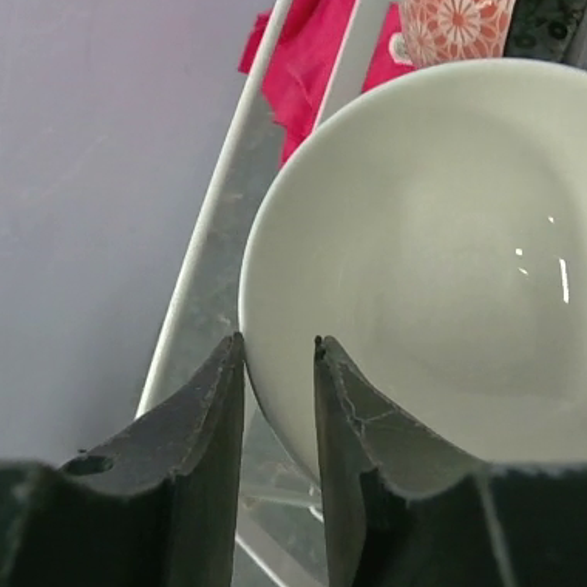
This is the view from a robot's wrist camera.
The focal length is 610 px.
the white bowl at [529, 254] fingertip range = 7.9 cm.
